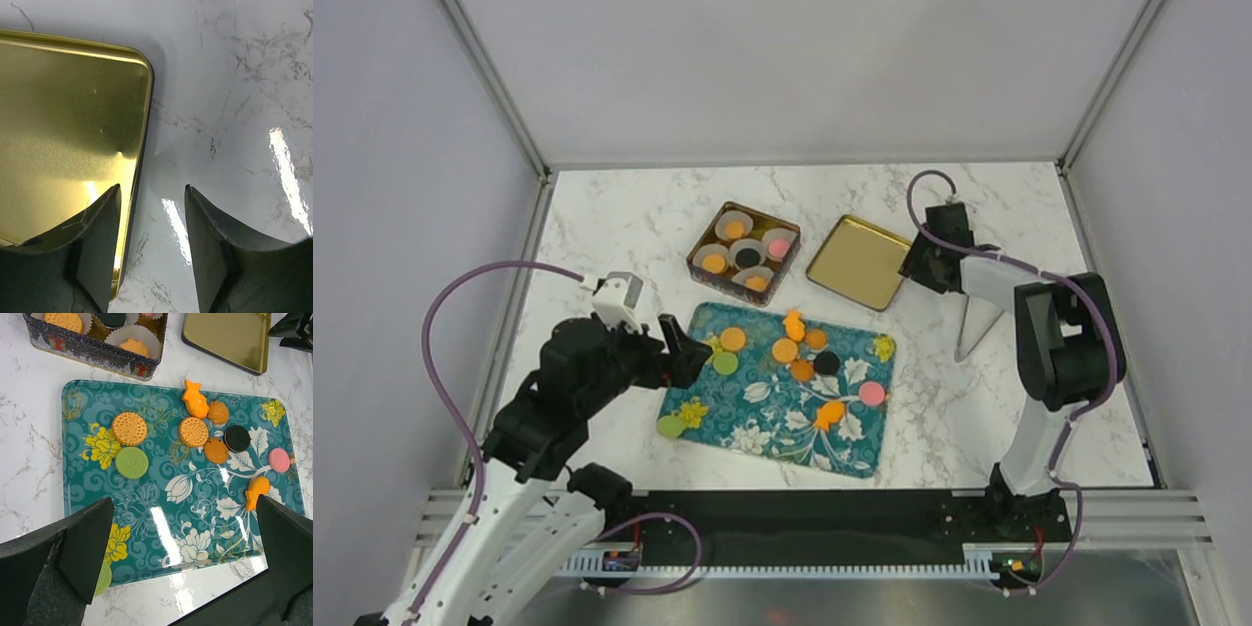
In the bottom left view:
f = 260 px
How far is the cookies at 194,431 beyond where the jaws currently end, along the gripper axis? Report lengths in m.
0.211 metres
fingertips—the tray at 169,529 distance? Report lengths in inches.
8.5 inches
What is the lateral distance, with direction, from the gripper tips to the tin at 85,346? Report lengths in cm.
left: 12.7 centimetres
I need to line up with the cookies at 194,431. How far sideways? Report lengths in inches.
right: 0.5 inches
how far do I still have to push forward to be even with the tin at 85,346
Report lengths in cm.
24.9 centimetres
